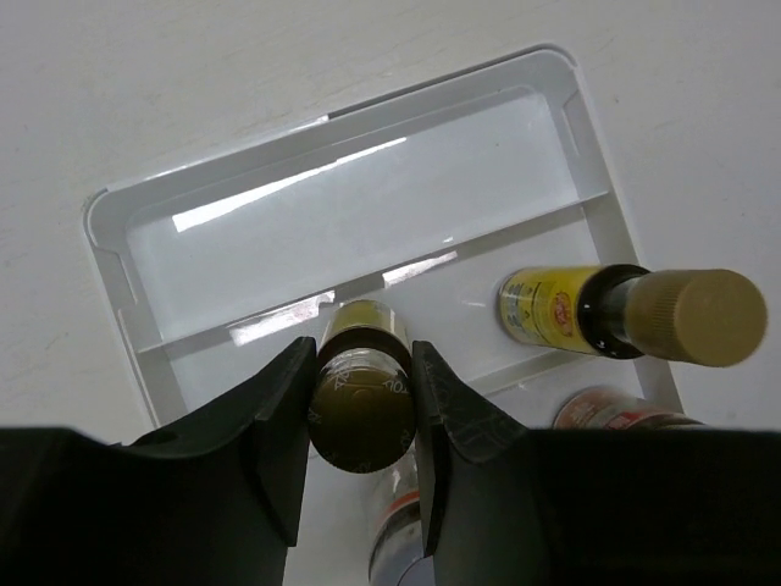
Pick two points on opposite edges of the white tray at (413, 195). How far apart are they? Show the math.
Physical size: about 26.6 cm
Edge pixels: (138, 377), (625, 222)
Size in the image = sqrt((625 - 138)^2 + (377 - 222)^2) = 511 px
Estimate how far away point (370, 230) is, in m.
0.279
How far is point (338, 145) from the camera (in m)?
0.271
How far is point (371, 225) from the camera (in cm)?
27.9
